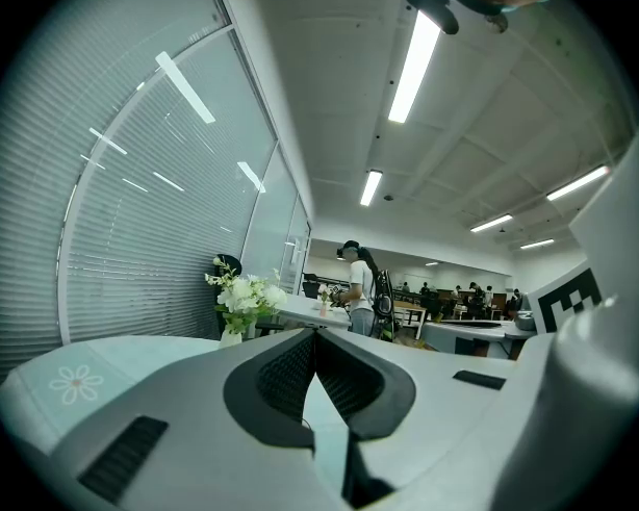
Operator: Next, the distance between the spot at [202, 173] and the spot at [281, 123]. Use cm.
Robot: 118.7 centimetres
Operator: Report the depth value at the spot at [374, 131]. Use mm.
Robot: 2284 millimetres
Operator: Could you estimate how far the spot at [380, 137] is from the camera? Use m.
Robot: 2.414 metres
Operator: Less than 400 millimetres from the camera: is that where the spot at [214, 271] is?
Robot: nope
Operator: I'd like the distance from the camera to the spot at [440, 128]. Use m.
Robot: 1.800 metres
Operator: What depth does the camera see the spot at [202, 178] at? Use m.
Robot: 0.676 metres
